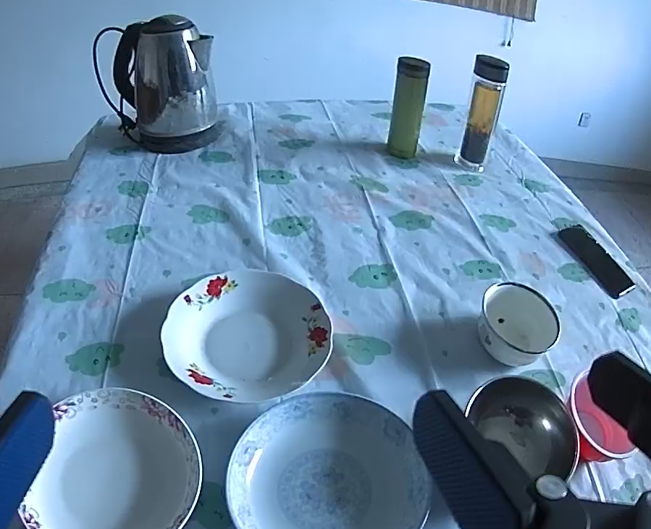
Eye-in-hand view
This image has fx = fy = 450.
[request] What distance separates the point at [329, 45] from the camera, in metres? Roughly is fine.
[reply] Approx. 1.93 m.
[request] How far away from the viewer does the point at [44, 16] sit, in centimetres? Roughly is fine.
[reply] Approx. 151 cm.
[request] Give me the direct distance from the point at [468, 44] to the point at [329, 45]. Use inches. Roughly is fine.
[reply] Approx. 30 in.
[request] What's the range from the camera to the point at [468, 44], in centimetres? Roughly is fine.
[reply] Approx. 203 cm.
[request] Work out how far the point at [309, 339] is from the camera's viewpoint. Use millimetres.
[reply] Approx. 462 mm.
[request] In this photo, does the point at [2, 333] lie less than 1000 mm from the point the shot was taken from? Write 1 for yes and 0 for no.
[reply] 0
